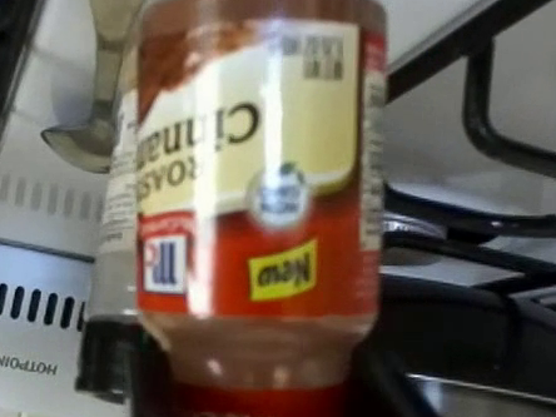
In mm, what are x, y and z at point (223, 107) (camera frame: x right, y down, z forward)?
(-9, -16, 151)

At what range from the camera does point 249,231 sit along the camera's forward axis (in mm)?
149

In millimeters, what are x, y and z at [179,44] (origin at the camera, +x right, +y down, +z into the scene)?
(-16, -27, 155)

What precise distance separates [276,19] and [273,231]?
33mm

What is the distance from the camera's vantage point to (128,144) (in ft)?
0.805

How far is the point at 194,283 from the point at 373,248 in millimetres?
31

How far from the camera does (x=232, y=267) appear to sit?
0.489 ft

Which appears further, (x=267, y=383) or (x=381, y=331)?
(x=381, y=331)

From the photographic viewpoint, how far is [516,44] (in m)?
0.284

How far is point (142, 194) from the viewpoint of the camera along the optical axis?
0.161 meters

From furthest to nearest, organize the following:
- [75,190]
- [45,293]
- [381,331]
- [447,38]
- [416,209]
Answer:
[45,293]
[75,190]
[416,209]
[381,331]
[447,38]

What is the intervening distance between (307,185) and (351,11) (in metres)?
0.029

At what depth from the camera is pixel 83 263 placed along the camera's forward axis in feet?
1.877

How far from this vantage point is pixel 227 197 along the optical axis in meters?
0.150

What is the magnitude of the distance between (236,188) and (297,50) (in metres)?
0.023

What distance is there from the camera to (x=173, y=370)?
0.156m

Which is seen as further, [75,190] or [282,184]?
[75,190]

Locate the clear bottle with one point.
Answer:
[258,178]
